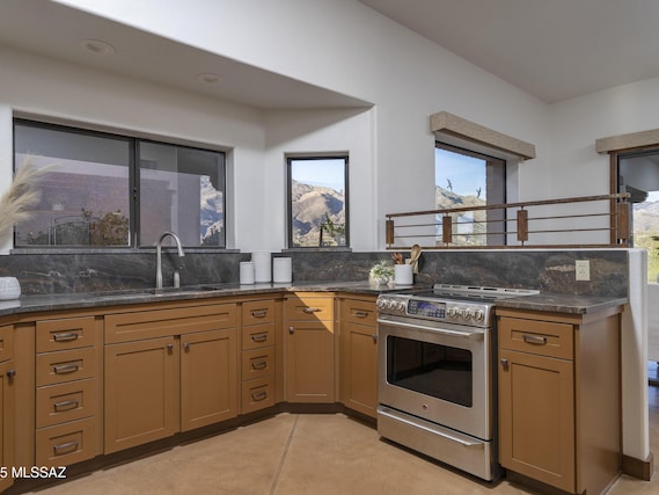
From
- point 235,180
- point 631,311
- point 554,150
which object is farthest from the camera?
point 554,150

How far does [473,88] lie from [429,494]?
3892 mm

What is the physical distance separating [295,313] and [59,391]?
4.65 feet

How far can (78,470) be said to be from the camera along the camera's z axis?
7.26ft

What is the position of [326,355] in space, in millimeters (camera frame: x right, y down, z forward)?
(-24, 747, 2975)

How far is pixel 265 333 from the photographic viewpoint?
2.93 m

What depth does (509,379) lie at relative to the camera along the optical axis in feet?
6.71

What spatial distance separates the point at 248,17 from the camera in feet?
9.13

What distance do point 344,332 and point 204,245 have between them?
139 cm

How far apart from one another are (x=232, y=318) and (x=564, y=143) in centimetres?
476

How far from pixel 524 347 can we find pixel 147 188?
2714 millimetres

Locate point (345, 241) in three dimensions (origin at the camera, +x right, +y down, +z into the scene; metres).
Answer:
(0.14, -0.05, 3.70)

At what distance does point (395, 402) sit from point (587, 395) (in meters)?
1.02

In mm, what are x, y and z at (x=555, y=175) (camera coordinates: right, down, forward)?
(2880, -914, 5434)

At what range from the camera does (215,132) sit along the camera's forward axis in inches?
135

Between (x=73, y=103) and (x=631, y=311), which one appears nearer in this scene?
(x=631, y=311)

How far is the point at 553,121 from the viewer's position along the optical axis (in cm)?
548

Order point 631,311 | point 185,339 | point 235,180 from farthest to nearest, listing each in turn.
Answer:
point 235,180
point 185,339
point 631,311

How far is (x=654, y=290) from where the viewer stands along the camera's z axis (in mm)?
2891

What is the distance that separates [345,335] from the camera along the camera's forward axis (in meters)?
2.91

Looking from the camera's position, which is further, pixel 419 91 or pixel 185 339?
pixel 419 91

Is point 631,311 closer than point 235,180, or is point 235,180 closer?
point 631,311

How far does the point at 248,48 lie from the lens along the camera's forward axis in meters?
2.78
